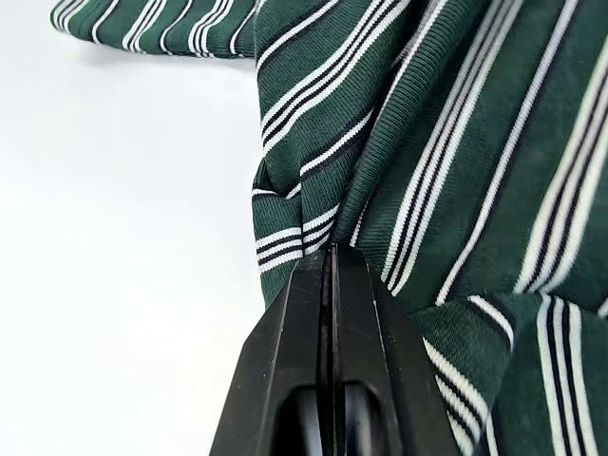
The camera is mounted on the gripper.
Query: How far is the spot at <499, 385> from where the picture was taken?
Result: 7.3 centimetres
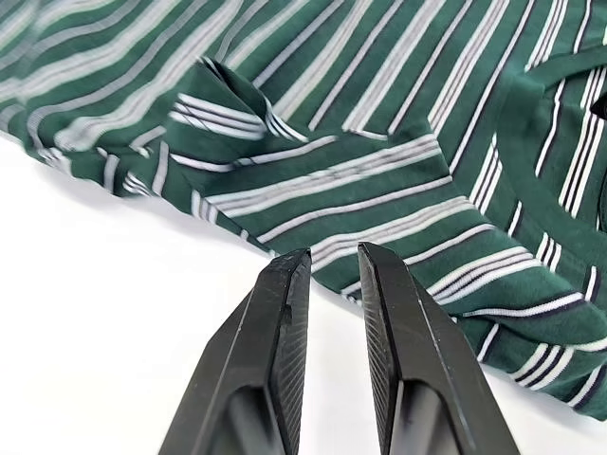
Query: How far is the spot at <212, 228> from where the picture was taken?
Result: 17.2 centimetres
